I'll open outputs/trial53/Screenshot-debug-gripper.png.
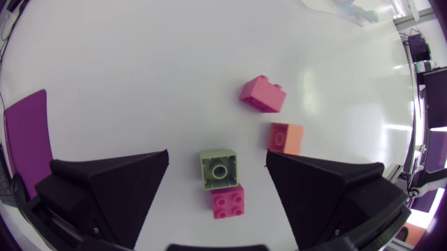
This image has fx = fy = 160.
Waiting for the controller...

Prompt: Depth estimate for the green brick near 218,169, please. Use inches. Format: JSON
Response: {"estimate_in": 5.4}

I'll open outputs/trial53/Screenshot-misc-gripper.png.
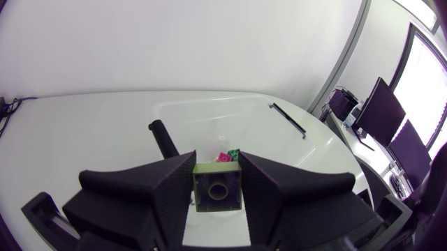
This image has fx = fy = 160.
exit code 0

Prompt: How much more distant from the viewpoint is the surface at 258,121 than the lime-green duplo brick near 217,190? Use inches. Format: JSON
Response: {"estimate_in": 11.8}

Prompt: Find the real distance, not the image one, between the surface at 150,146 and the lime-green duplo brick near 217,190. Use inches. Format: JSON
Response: {"estimate_in": 12.8}

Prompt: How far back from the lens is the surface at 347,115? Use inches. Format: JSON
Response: {"estimate_in": 41.1}

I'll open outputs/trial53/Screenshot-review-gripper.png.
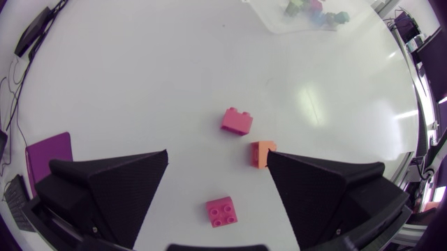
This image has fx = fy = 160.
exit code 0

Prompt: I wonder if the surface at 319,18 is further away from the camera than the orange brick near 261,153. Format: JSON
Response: {"estimate": true}

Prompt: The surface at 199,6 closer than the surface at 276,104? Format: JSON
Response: {"estimate": false}

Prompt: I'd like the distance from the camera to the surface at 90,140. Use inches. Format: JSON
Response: {"estimate_in": 7.2}

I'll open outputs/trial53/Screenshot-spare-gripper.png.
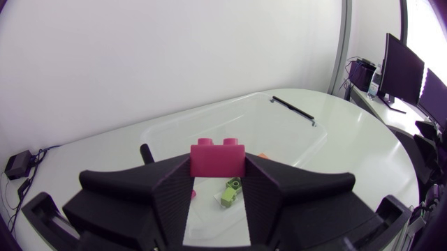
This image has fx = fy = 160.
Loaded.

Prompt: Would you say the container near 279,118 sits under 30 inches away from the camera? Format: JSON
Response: {"estimate": true}

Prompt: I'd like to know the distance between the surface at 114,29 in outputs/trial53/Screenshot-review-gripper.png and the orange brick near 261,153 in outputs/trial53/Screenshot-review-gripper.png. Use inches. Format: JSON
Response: {"estimate_in": 13.1}

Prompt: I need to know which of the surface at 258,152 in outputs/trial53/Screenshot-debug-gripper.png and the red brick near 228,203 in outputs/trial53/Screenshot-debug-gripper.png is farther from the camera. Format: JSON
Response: {"estimate": "surface at 258,152 in outputs/trial53/Screenshot-debug-gripper.png"}

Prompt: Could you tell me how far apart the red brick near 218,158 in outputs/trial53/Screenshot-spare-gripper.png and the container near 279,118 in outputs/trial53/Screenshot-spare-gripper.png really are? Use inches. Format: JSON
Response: {"estimate_in": 10.8}

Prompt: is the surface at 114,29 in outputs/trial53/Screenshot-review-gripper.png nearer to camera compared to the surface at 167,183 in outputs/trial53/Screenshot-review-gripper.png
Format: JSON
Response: {"estimate": false}

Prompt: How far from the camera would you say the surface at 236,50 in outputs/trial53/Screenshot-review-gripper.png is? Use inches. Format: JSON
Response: {"estimate_in": 9.0}

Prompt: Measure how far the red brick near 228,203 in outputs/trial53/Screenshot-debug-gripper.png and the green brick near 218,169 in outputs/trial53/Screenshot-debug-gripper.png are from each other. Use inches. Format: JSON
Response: {"estimate_in": 1.5}

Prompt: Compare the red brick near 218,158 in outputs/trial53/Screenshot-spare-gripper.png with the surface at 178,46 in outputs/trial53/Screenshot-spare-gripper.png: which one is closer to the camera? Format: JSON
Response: {"estimate": "red brick near 218,158 in outputs/trial53/Screenshot-spare-gripper.png"}

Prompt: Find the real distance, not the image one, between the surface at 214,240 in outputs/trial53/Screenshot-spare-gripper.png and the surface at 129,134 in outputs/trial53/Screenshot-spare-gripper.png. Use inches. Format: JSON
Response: {"estimate_in": 17.5}

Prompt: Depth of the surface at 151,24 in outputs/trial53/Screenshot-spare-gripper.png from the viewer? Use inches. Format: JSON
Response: {"estimate_in": 16.7}

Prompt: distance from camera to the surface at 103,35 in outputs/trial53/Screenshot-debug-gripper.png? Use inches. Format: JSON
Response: {"estimate_in": 5.2}

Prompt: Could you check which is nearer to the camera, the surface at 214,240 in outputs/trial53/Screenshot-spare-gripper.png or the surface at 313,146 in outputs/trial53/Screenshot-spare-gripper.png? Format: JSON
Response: {"estimate": "surface at 313,146 in outputs/trial53/Screenshot-spare-gripper.png"}

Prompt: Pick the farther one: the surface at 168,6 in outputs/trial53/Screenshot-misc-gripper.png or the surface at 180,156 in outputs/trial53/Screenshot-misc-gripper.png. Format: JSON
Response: {"estimate": "surface at 168,6 in outputs/trial53/Screenshot-misc-gripper.png"}

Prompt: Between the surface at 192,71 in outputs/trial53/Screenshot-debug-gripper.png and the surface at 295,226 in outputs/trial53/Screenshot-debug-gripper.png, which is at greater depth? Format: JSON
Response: {"estimate": "surface at 192,71 in outputs/trial53/Screenshot-debug-gripper.png"}

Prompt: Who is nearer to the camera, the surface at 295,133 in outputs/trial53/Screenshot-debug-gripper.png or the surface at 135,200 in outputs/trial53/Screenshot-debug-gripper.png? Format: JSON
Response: {"estimate": "surface at 135,200 in outputs/trial53/Screenshot-debug-gripper.png"}

